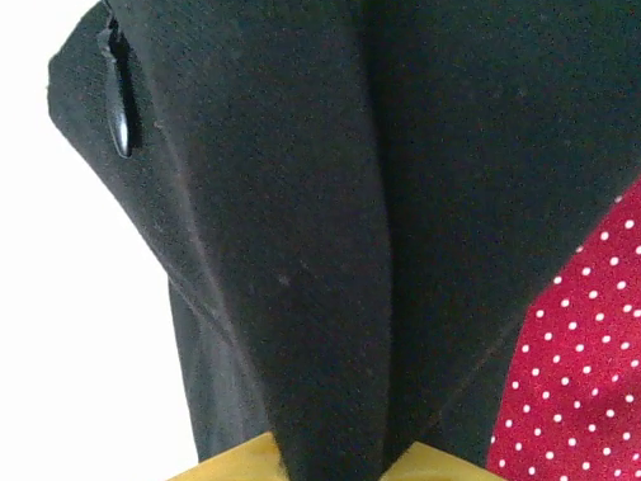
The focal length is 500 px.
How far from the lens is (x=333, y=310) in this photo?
0.068 metres

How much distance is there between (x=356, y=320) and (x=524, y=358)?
0.196 meters

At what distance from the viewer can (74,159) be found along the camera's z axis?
288mm

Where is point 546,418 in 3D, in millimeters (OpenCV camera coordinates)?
(107, 85, 233)

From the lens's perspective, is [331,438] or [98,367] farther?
[98,367]

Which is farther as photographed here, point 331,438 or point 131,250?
point 131,250

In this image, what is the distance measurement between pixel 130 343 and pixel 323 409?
0.801ft

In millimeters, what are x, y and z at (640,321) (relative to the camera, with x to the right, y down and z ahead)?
(148, 38, 227)

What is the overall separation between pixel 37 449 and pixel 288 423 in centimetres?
28.1

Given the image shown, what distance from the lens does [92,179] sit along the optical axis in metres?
0.287

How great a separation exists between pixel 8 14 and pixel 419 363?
1.081 ft

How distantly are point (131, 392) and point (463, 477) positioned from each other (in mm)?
255

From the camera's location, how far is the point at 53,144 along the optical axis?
289 millimetres

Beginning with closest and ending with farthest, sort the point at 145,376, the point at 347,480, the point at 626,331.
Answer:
the point at 347,480, the point at 626,331, the point at 145,376

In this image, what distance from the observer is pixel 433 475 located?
0.069 meters

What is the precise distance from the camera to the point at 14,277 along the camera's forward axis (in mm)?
286

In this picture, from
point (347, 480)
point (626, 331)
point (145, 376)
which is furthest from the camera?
point (145, 376)

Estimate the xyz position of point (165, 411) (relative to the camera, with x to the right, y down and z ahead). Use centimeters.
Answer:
(-8.9, 9.8, 28.1)

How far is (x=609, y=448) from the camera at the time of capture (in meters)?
0.229

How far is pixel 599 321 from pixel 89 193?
277 mm

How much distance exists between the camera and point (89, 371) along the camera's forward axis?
0.283m

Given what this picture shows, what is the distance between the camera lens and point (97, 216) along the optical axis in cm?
28.7

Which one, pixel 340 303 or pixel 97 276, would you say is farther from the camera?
pixel 97 276
